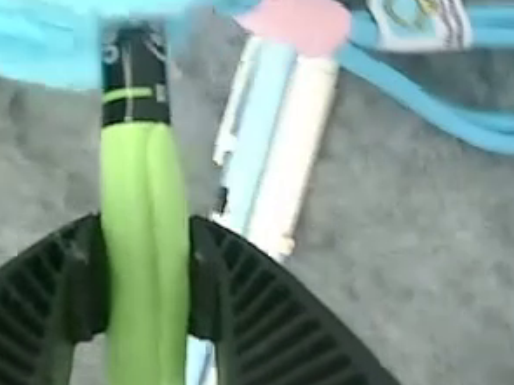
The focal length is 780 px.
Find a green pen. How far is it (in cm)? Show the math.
Location: (145, 293)
Endpoints: (100, 216), (188, 213)
Span in pixels = √((188 - 100)² + (216 - 213)²) = 88 px
Physical span ≈ 1.5 cm
Distance = focal length × physical span / span in pixels = 780 × 1.5 / 88 = 13.3 cm
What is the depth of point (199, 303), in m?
0.12
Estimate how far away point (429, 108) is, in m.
0.23
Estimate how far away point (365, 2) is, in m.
0.23
